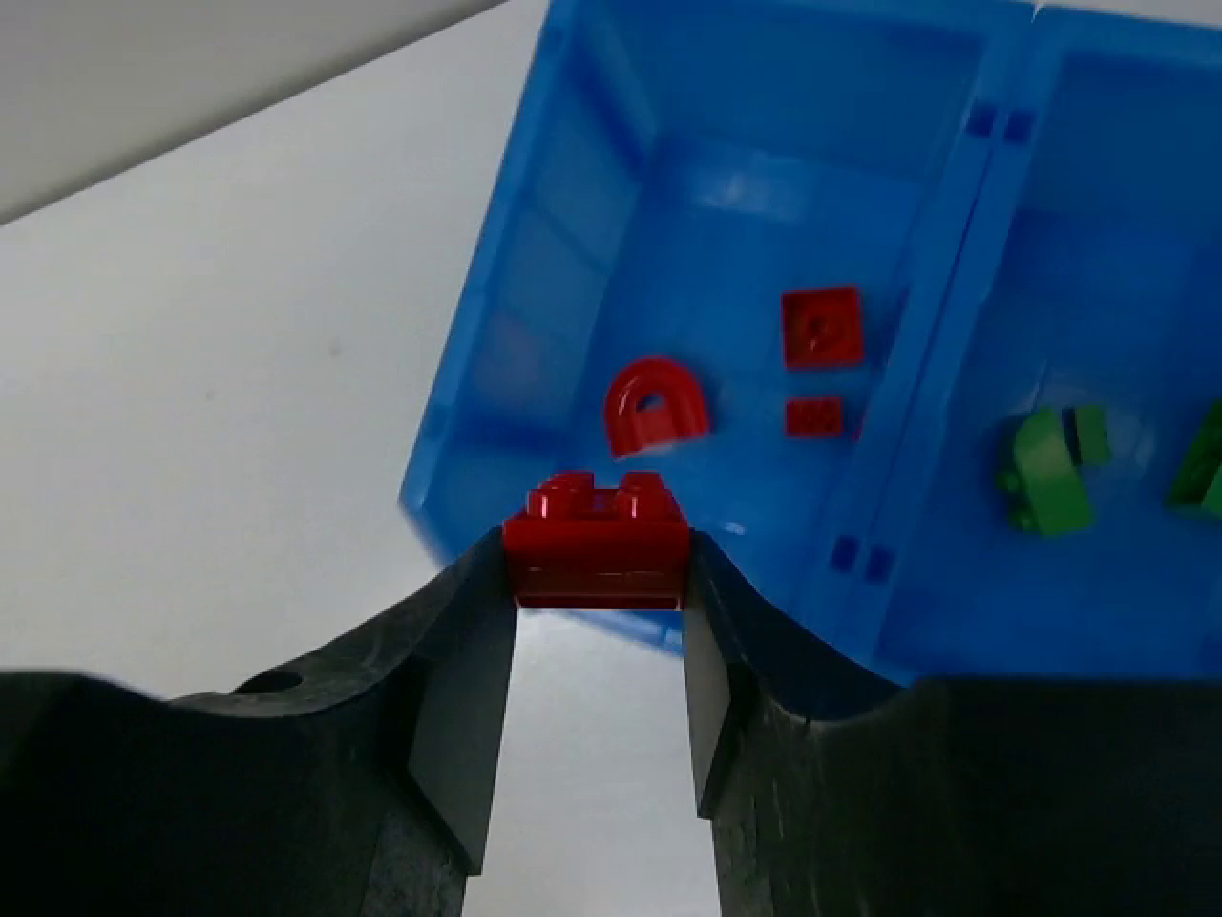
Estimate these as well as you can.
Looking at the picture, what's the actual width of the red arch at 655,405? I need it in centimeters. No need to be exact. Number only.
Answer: 5
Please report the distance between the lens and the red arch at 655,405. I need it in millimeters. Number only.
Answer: 336
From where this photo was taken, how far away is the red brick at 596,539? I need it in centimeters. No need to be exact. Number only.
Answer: 13
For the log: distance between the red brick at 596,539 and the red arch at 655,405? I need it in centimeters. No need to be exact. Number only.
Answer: 21
